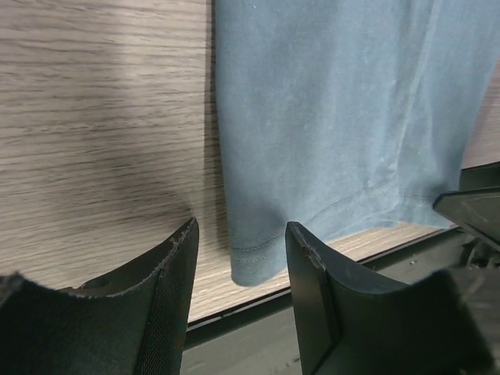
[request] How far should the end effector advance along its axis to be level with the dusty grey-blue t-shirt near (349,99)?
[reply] I'd say 5.5 centimetres.
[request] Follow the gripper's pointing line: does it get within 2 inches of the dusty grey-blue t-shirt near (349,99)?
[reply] Nope.
